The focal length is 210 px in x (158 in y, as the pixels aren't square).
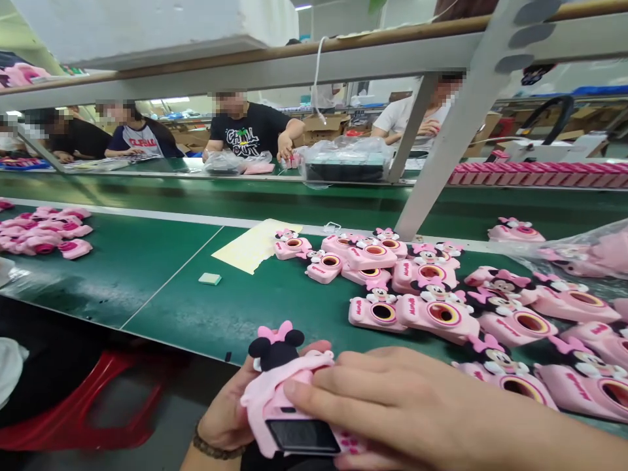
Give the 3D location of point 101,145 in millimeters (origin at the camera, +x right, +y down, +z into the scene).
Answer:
(-1867, -1051, 1579)

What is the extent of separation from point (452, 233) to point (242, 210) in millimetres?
1287

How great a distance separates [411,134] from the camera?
28.88 inches

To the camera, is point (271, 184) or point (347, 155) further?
point (271, 184)

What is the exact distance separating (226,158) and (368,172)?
27.10 inches

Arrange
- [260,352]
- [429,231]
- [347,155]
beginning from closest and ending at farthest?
[260,352] → [347,155] → [429,231]

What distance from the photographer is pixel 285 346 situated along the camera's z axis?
7.94 inches

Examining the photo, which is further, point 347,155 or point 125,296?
point 347,155

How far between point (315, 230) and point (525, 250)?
476 mm

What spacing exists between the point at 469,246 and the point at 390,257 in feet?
0.947

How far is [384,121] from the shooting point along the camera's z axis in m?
1.310

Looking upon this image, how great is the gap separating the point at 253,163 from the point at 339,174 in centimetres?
47.4

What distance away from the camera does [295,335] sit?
20.9cm

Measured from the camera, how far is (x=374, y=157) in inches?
35.72

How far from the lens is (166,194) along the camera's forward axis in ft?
5.139

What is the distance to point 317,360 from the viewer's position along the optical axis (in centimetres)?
19.0

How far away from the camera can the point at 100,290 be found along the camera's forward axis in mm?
421

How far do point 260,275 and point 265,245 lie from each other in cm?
11.5

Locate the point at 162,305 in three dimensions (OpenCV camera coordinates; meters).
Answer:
(-0.318, 0.194, 0.392)

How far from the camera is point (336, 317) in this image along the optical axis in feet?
1.281

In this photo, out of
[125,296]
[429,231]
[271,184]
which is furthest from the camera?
[429,231]

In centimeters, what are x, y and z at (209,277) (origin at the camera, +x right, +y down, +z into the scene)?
(-23.6, 12.6, 43.6)

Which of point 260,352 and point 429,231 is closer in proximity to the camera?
point 260,352
